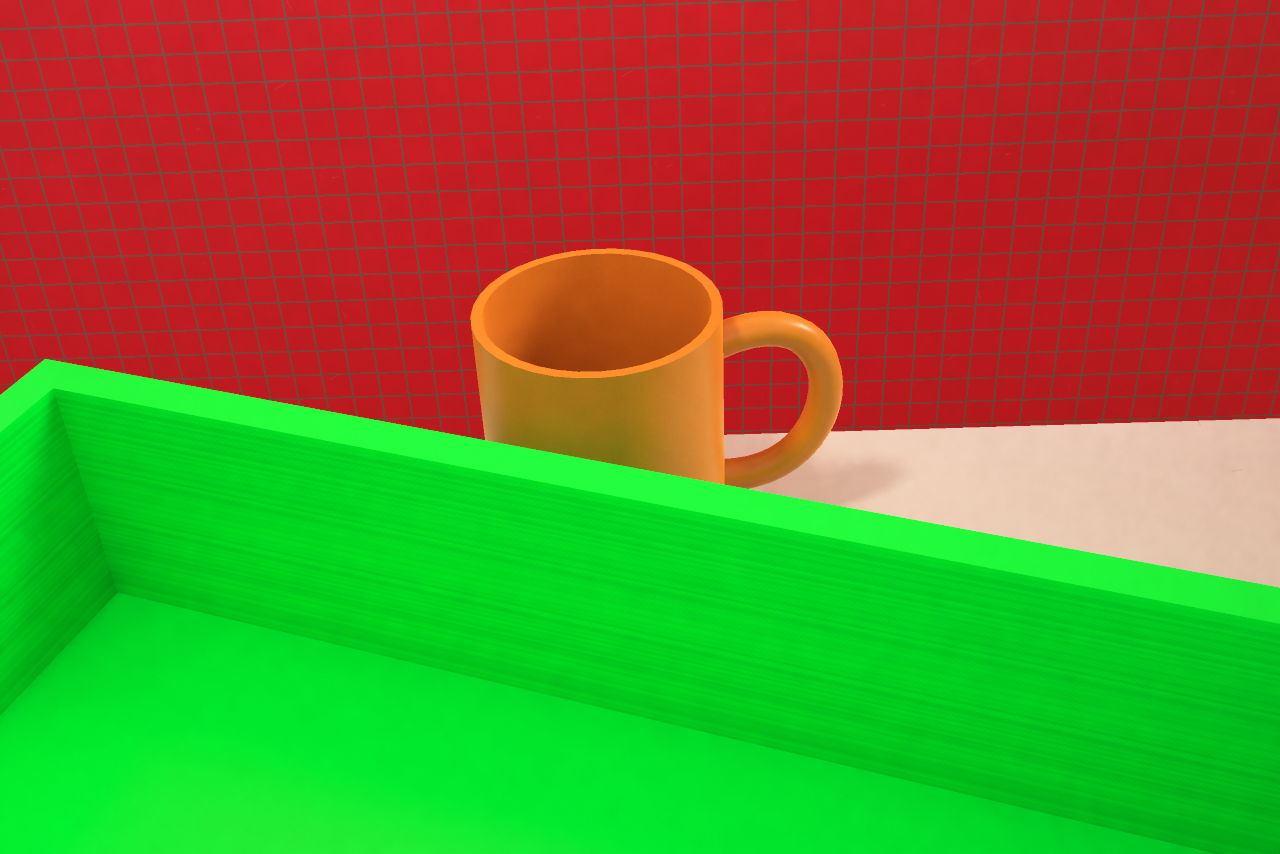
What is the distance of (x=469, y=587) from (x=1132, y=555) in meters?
0.196

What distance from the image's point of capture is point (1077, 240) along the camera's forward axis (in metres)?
0.718

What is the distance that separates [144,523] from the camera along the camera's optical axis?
1.388ft

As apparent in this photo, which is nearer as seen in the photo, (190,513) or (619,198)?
(190,513)

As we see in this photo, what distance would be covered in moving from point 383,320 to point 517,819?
1.363 ft

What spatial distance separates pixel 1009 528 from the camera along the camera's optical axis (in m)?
0.458

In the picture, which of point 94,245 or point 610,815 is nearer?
point 610,815

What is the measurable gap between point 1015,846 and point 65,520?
0.867 ft

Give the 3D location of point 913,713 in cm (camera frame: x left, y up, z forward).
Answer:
(-6.5, -6.8, 36.1)

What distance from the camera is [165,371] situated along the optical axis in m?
0.764

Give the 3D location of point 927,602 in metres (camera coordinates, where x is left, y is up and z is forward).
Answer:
(-0.065, -0.039, 0.341)

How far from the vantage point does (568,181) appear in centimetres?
70.2

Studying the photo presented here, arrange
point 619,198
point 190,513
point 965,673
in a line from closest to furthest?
point 965,673 → point 190,513 → point 619,198

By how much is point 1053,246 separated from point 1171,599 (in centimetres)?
42.8

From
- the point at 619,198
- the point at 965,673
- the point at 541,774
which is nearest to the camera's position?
the point at 965,673

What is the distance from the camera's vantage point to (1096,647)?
1.087 ft

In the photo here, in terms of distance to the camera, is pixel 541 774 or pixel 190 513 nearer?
pixel 541 774

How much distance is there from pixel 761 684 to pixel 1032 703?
2.58 inches

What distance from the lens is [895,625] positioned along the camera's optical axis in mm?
348

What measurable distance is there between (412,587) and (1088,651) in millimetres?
171

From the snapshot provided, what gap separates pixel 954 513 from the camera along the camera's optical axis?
465 mm

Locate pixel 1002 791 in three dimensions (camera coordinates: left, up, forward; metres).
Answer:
(-0.087, -0.088, 0.366)

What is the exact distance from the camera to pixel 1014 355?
2.478ft
